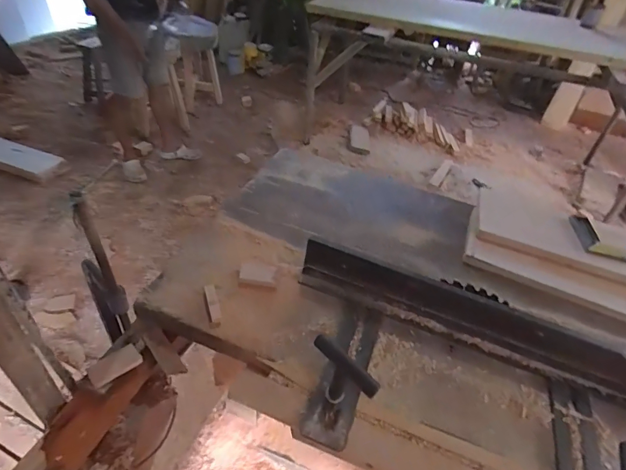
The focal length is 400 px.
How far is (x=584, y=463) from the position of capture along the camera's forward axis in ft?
1.78

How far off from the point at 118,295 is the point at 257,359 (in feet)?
0.73

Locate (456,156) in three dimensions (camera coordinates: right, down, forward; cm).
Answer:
(97.2, -53.3, 267.8)

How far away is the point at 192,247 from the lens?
2.427 feet

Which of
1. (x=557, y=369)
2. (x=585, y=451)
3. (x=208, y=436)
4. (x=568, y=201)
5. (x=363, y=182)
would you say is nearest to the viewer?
(x=585, y=451)

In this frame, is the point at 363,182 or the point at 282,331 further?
the point at 363,182

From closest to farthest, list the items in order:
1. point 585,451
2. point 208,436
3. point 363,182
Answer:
point 585,451
point 363,182
point 208,436

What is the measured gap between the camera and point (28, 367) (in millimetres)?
489

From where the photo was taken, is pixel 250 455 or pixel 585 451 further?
pixel 250 455

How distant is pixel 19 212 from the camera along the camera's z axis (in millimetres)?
1872

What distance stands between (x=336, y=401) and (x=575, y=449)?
1.136 feet

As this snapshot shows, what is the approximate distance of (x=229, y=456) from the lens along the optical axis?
1.15 meters

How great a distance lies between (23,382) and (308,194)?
617 millimetres

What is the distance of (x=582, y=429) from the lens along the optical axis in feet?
1.90

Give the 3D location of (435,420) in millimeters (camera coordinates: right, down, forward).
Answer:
(176, 265, 566)

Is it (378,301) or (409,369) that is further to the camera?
(378,301)

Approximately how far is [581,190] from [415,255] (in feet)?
7.17

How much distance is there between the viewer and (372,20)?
2.34m

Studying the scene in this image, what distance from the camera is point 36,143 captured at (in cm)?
220.6

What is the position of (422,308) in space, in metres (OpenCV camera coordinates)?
(0.191, 0.127, 0.687)

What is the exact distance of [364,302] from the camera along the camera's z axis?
706 mm

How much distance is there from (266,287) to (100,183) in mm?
1759

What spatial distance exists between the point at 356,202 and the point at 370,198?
3.7cm
